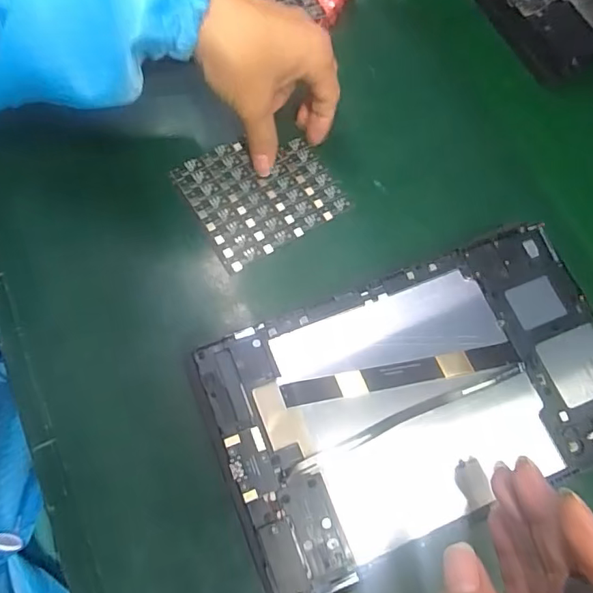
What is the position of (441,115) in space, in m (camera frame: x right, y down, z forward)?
(0.113, -0.140, 0.397)

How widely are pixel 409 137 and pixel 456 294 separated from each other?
0.14m

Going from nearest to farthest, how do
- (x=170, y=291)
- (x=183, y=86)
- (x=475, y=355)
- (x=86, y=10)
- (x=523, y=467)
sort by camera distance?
(x=523, y=467) → (x=86, y=10) → (x=475, y=355) → (x=170, y=291) → (x=183, y=86)

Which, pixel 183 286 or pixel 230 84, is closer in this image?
pixel 230 84

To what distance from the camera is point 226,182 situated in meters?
0.37

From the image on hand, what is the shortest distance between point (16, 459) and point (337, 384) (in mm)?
253

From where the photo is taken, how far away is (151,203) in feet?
1.20

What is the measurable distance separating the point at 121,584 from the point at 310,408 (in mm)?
141

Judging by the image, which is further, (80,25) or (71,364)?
(71,364)

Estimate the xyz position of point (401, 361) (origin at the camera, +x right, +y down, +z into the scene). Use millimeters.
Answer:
(63, 39, 302)

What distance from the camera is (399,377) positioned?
0.977 ft

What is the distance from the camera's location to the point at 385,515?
272 millimetres

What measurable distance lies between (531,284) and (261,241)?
17.9cm

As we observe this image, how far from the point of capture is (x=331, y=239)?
0.36 metres

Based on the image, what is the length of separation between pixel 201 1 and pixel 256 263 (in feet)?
0.51

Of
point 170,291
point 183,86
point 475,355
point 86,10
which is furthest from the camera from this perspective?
point 183,86

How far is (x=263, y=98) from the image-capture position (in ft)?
1.04

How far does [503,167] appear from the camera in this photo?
383 millimetres

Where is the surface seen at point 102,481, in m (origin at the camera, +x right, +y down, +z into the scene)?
(-0.114, 0.109, 0.298)

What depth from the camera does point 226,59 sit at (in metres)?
0.29

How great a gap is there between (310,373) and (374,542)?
98 mm

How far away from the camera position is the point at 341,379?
297 mm
